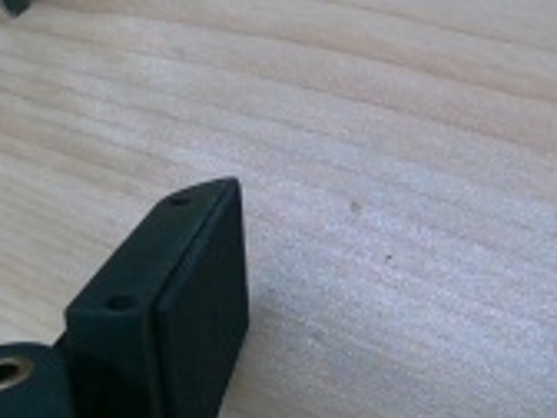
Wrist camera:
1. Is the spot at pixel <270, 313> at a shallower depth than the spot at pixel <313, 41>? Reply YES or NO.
YES.
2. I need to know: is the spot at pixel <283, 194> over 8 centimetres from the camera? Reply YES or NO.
YES.
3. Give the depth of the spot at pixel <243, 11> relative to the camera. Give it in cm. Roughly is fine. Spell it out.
Fourteen centimetres.
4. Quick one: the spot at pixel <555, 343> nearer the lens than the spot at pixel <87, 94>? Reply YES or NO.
YES.
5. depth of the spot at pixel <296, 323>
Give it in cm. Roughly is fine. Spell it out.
Eleven centimetres.
